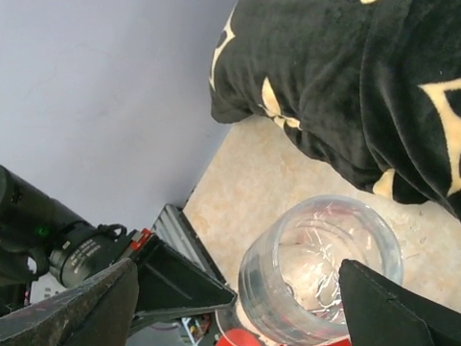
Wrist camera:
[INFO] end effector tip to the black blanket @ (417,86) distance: 29.0 cm
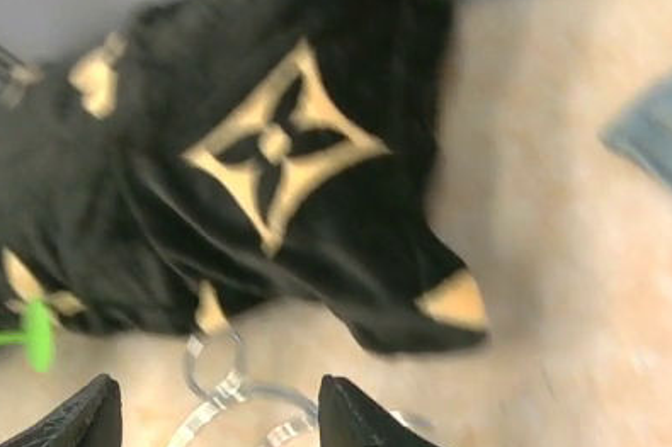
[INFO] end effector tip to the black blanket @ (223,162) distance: 38.5 cm
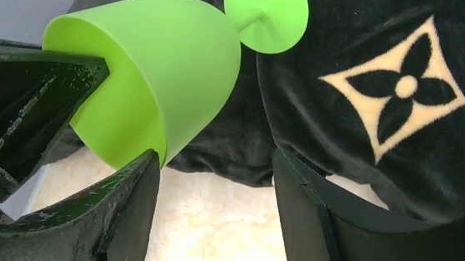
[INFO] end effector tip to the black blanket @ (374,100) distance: 23.8 cm
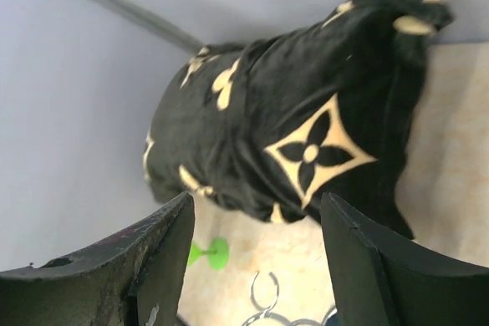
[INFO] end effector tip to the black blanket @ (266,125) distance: 34.0 cm
